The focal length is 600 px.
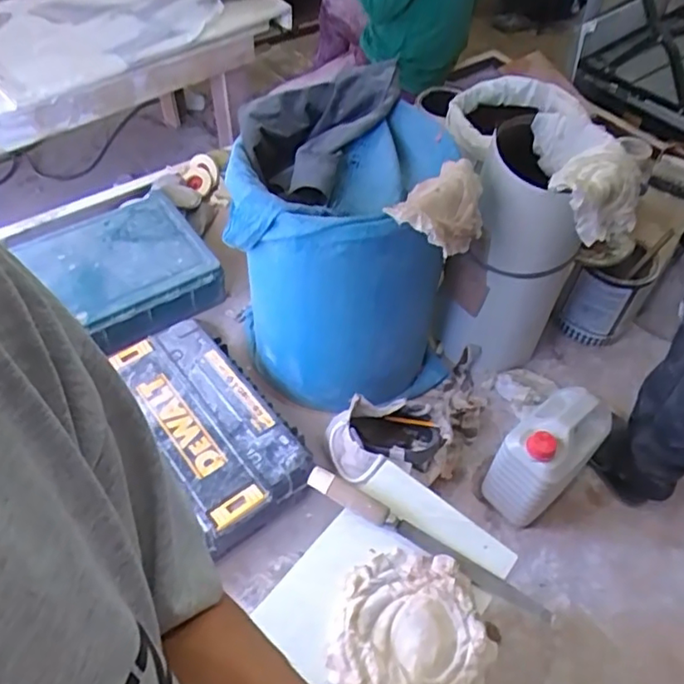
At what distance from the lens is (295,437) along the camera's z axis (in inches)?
41.85

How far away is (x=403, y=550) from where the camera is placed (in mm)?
710

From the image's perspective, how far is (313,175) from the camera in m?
0.949

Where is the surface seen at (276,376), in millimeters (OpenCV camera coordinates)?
(-132, 70, 1220)

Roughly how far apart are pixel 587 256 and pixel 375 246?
659 millimetres

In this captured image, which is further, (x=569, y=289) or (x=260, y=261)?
(x=569, y=289)

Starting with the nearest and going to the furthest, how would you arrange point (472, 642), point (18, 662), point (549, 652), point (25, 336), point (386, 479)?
point (18, 662) → point (25, 336) → point (472, 642) → point (386, 479) → point (549, 652)

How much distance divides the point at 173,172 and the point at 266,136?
760mm

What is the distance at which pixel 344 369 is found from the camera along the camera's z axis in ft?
3.750

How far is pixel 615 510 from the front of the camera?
1132 millimetres

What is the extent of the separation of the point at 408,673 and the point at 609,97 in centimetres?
240.6

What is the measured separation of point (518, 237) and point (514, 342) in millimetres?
288

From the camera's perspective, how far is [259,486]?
0.999m

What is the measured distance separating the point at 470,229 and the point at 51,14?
194.3cm

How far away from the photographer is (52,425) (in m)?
0.235

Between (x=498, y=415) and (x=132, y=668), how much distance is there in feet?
3.515

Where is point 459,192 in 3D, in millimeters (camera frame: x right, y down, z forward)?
(178, -225, 909)

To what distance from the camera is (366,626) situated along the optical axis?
2.119 feet

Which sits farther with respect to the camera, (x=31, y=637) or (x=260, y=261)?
(x=260, y=261)

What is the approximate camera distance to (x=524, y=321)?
1200 millimetres

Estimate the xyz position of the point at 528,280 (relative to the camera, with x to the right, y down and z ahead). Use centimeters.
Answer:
(33.7, -11.0, 108.9)

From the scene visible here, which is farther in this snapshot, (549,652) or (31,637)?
(549,652)

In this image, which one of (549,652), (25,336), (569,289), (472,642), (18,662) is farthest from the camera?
(569,289)
